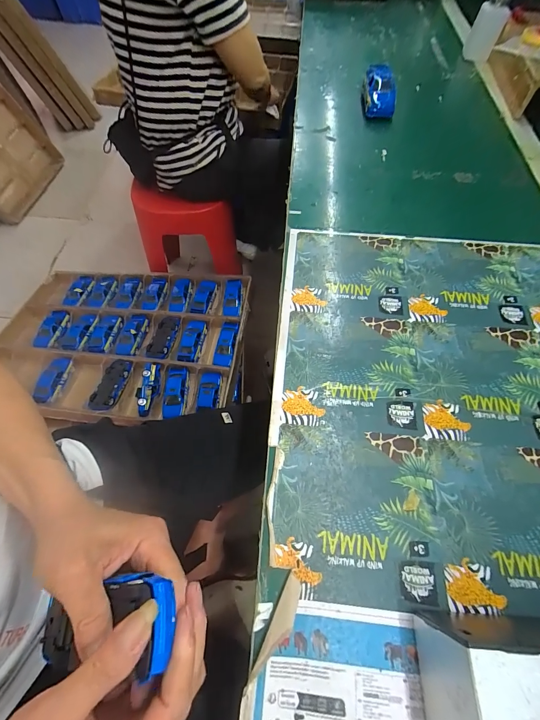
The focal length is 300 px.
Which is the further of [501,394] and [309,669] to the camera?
[501,394]

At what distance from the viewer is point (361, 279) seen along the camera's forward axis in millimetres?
393

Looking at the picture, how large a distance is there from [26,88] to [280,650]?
2.931m

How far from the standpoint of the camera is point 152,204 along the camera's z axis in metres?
0.863

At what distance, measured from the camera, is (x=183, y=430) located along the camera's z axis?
53.8 cm

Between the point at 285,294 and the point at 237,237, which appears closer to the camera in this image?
the point at 285,294

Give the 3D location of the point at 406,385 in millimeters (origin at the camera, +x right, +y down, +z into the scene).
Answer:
(146, 27, 326)

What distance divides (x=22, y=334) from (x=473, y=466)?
3.756 ft

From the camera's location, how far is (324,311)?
14.62 inches

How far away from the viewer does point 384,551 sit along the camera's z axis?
25.7 centimetres

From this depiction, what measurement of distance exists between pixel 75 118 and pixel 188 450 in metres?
2.408

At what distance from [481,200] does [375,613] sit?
0.561 meters

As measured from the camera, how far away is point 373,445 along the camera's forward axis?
0.298 metres

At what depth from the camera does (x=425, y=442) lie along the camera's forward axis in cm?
29.8

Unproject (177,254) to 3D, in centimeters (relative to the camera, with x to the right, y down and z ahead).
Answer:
(-42.7, -48.7, 141.1)

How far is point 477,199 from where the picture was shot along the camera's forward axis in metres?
0.474

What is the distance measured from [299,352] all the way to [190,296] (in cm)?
62.6

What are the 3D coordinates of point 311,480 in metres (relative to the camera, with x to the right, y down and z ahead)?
(0.038, 0.112, 0.284)

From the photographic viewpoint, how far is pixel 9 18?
1.609 metres

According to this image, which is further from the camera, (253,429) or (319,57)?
(319,57)

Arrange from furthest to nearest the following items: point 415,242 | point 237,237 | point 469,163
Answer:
1. point 237,237
2. point 469,163
3. point 415,242

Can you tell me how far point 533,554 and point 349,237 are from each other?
1.301 feet

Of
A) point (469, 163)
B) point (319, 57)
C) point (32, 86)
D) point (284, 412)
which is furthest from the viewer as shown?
point (32, 86)
